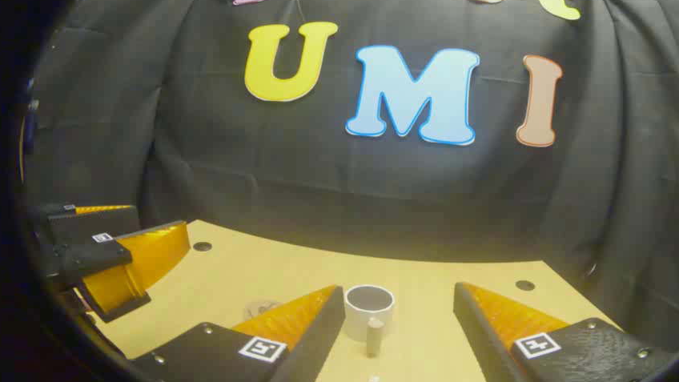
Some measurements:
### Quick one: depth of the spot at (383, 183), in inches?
26.9

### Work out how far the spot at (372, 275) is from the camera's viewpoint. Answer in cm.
58.4

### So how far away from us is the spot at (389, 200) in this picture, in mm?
688

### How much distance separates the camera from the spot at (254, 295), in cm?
46.9

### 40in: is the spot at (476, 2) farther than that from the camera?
nope

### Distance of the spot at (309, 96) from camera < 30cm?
nope

